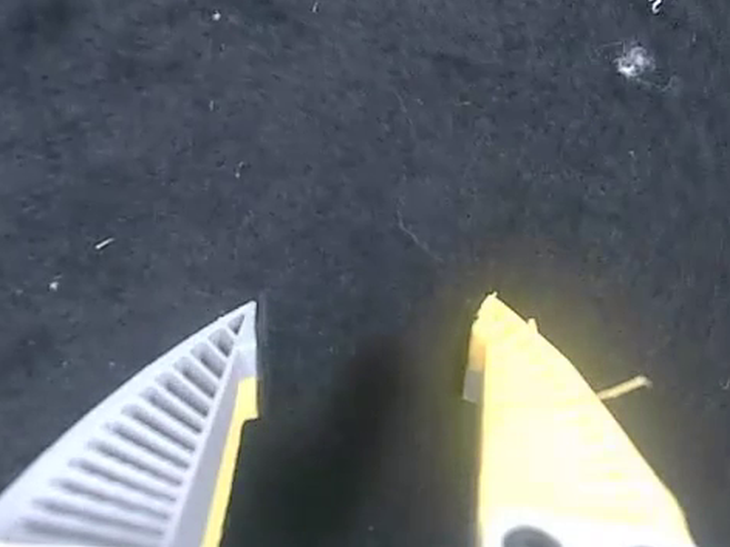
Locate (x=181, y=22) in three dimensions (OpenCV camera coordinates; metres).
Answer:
(-0.035, -0.048, 0.130)

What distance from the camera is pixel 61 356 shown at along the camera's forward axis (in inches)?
5.13

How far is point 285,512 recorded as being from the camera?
15.0 cm

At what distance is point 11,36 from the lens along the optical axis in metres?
0.12

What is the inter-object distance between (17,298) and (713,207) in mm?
164

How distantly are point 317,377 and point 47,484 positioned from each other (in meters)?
0.07

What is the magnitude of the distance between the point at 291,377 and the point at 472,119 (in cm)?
6.9

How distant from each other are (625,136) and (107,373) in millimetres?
129

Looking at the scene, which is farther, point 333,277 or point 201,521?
point 333,277

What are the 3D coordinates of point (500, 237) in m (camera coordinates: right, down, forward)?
(0.031, -0.008, 0.161)

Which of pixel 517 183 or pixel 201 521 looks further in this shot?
pixel 517 183

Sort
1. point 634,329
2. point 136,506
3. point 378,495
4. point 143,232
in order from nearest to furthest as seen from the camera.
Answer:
point 136,506 < point 143,232 < point 378,495 < point 634,329

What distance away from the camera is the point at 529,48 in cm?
15.8

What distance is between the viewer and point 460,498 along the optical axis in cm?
16.5

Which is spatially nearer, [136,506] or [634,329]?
[136,506]

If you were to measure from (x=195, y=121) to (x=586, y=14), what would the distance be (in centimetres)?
9.5

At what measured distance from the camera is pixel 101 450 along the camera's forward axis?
9.1 cm

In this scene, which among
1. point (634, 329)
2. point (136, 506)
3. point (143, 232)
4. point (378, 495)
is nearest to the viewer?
point (136, 506)

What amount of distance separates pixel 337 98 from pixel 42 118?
57 mm

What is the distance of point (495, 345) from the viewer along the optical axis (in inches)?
4.70

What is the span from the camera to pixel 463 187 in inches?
6.15

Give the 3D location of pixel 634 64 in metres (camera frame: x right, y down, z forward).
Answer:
(0.065, -0.051, 0.169)

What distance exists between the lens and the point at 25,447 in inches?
5.12
